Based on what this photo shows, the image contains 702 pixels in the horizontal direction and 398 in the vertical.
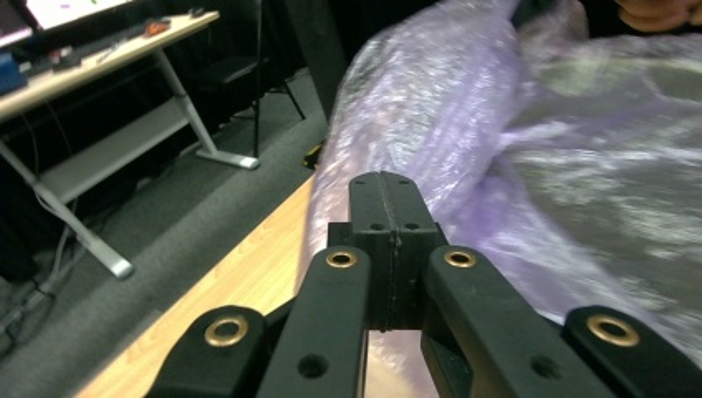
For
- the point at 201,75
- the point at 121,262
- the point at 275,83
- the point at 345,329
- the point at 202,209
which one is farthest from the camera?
the point at 275,83

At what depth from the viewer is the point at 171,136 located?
206.4cm

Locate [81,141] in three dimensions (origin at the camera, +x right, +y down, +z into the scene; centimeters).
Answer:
(-125.5, -26.8, 166.3)

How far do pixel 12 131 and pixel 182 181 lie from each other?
2.315 feet

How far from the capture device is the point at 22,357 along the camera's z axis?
1256mm

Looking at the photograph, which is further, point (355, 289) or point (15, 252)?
point (15, 252)

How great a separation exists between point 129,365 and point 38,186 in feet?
4.881

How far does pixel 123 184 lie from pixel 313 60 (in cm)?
123.8

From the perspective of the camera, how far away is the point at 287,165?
186.7cm

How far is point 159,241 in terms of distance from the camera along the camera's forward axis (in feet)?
5.248

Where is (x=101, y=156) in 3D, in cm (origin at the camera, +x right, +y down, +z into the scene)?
(-115.7, -19.7, 165.6)

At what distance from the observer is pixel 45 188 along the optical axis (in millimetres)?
1454

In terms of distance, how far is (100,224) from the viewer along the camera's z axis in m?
1.790

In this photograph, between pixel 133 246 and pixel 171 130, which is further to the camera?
pixel 171 130

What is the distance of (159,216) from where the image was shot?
1748mm

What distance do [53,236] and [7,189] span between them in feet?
0.906

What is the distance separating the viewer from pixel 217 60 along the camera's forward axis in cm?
212.7

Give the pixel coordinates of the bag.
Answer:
[514,166]
